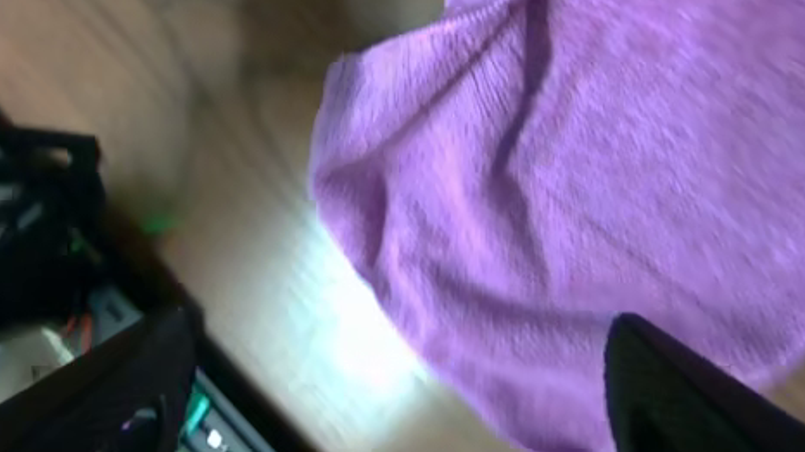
Tell me how much farther the gripper must advance to line up with the cloth at (646, 142). Report lengths in cm. No need to be exact. ~17 centimetres
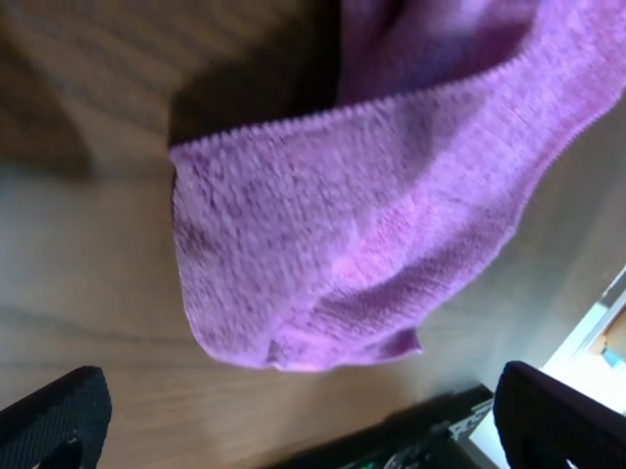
Tell me how much farther the gripper must advance to line up with the cloth at (350, 206). Report lengths in cm. No need to be exact. ~5 centimetres
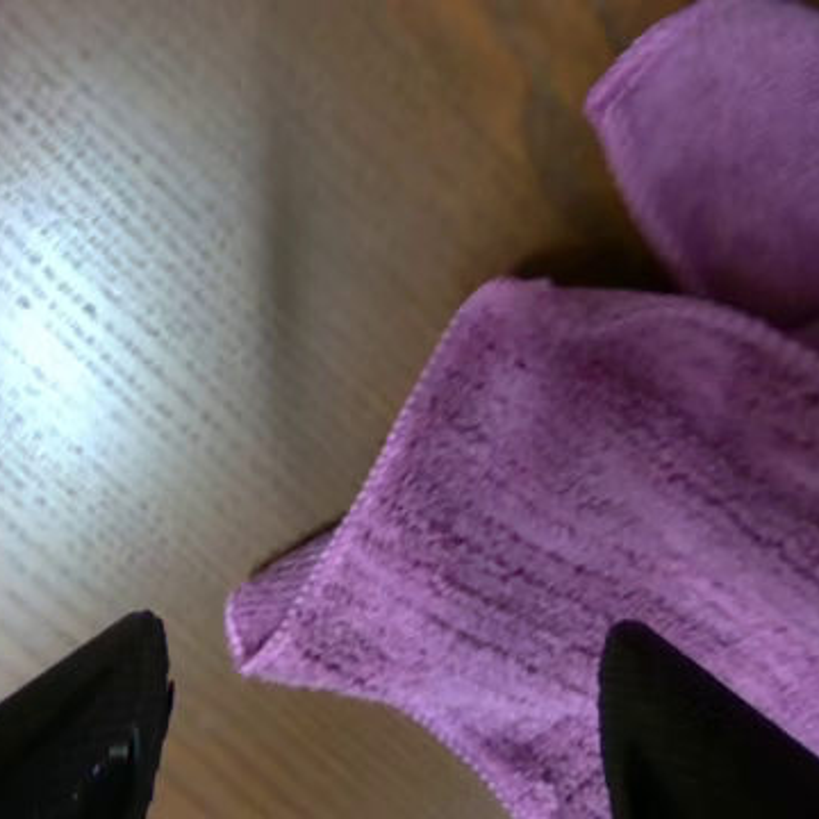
Tell me how much farther the gripper must advance to line up with the cloth at (813, 497). Report lengths in cm. No need to be exact. ~4 centimetres
